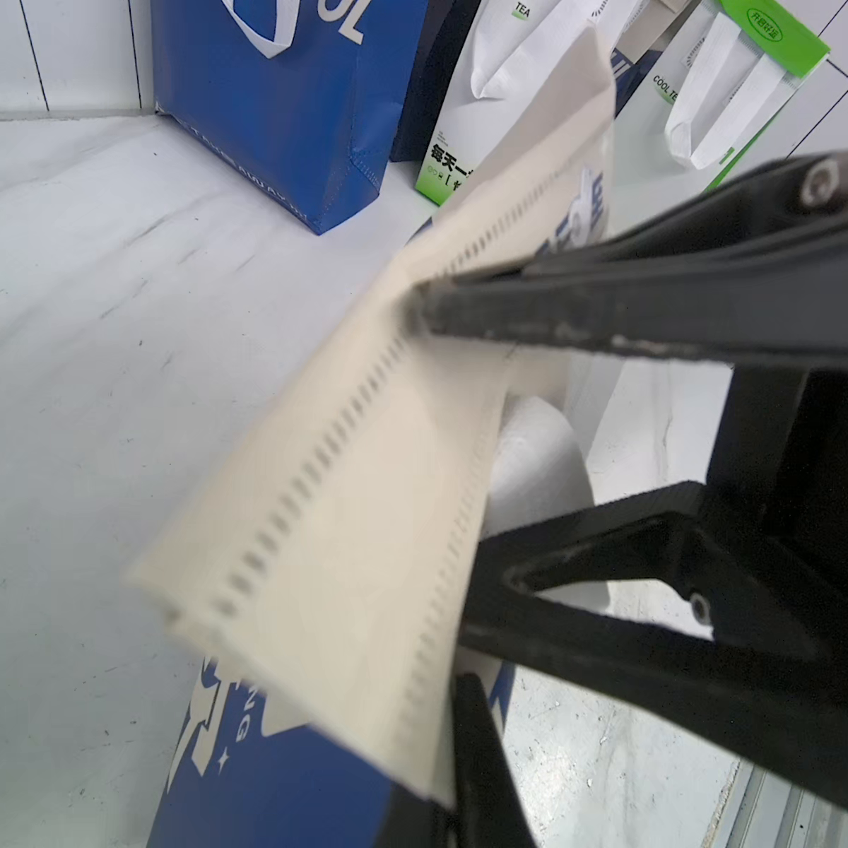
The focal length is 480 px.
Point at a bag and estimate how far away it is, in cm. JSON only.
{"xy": [283, 78], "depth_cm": 36.1}
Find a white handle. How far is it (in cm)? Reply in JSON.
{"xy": [721, 39], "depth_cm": 42.6}
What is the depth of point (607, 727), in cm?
31.3
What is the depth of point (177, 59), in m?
0.392
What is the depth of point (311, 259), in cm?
41.9
